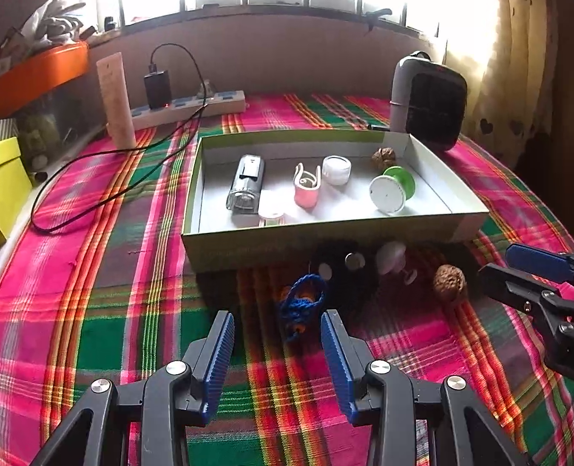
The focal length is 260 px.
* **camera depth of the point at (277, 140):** 26 cm
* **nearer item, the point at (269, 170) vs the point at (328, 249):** The point at (328, 249)
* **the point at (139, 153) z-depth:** 30 cm
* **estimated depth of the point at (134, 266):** 17 cm
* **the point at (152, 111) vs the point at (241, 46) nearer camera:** The point at (152, 111)
